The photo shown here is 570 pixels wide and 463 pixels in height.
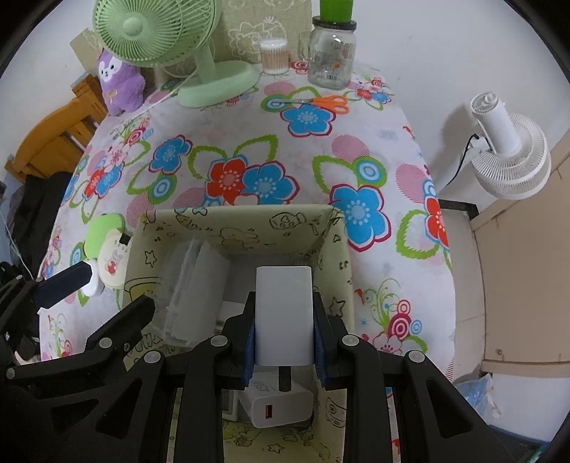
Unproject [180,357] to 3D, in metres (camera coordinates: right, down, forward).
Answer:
(-0.040, 0.045, 0.071)

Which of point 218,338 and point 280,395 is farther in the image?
point 280,395

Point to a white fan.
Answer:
(506, 157)

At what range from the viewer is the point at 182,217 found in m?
0.144

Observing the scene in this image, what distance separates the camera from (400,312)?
0.203m

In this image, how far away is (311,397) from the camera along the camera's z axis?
134mm

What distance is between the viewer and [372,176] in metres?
0.257

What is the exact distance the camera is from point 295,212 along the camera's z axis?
13.8 centimetres

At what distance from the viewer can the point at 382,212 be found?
0.241 m

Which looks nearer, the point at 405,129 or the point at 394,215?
the point at 394,215

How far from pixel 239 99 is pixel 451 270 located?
42.4cm

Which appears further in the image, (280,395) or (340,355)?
(280,395)

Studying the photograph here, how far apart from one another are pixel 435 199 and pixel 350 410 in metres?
0.294

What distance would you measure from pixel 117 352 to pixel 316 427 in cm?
15.8

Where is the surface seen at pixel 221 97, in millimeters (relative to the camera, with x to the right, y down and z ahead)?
(-113, -267, 323)

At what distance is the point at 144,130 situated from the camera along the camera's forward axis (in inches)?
12.84

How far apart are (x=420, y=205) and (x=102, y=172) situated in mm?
542

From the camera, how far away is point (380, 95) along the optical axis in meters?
0.320
